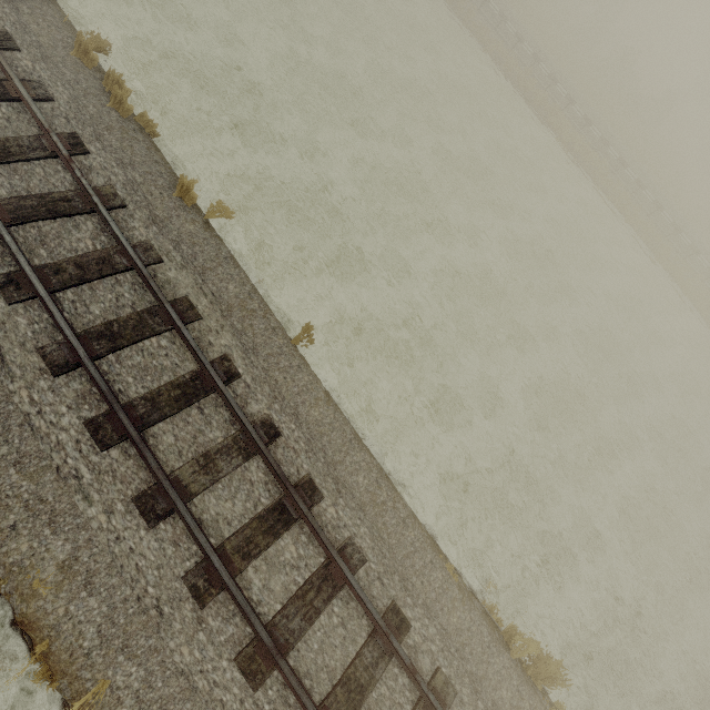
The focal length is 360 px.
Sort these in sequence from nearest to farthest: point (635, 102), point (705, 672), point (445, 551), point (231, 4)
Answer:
point (445, 551) < point (705, 672) < point (231, 4) < point (635, 102)

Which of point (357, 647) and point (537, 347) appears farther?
point (537, 347)

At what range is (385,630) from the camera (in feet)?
20.1

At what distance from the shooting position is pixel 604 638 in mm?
9742

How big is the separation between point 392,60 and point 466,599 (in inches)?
909

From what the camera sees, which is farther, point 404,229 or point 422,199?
point 422,199

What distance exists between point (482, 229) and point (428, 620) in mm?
14615

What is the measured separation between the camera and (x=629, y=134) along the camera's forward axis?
32812mm

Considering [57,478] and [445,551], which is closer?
[57,478]

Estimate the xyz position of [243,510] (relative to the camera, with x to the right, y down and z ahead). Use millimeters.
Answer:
(-1906, 2665, 6070)

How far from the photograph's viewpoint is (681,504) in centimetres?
1387

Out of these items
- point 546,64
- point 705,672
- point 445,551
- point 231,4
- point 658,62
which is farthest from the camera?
point 658,62

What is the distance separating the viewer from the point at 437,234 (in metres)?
14.2

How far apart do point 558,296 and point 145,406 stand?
1697 centimetres

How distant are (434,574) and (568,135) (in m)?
28.6

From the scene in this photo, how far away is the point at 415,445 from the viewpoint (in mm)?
9719

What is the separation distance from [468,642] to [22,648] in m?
7.47

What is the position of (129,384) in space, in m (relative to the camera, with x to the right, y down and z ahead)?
(-3.84, 0.50, 6.04)

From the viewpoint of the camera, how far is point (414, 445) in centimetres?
970

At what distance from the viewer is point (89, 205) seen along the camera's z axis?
22.5ft

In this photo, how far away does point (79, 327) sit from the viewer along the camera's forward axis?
602 cm

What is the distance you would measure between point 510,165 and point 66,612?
24.1m
